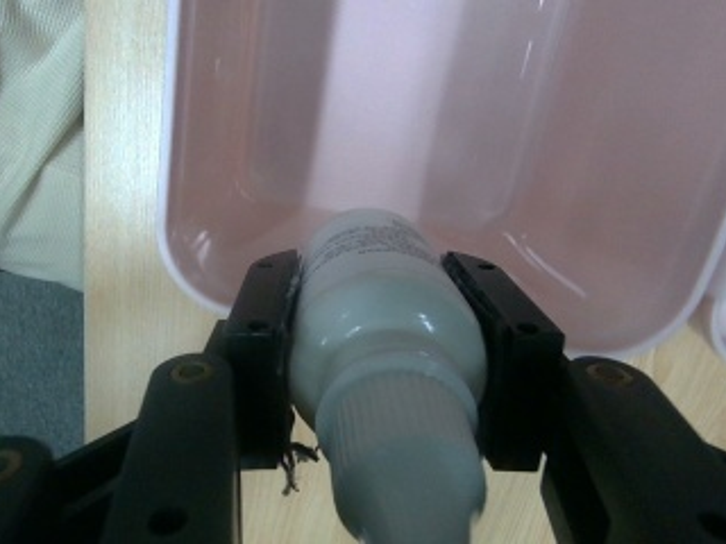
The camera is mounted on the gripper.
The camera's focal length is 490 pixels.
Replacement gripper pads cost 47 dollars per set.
Input: closer one? the spot at pixel (x=166, y=425) / the spot at pixel (x=321, y=71)
Output: the spot at pixel (x=166, y=425)
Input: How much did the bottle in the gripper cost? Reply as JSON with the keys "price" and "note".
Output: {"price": null, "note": "The photo can't show what the bottle cost."}
Input: I'd like to know the distance between the spot at pixel (x=166, y=425) and the small white bottle @ (x=386, y=311). (Unit: cm)
Output: 3.6 cm
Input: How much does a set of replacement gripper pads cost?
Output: 47 dollars
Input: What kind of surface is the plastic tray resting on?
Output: It is resting on a light wood-grain surface.
Input: Can you tell how far the spot at pixel (x=631, y=395) is from the camera (cm)?
Output: 7.1 cm
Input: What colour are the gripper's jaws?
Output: Black
Input: Which of the small white bottle @ (x=386, y=311) and the spot at pixel (x=107, y=198) is the camera farther from?
Output: the spot at pixel (x=107, y=198)
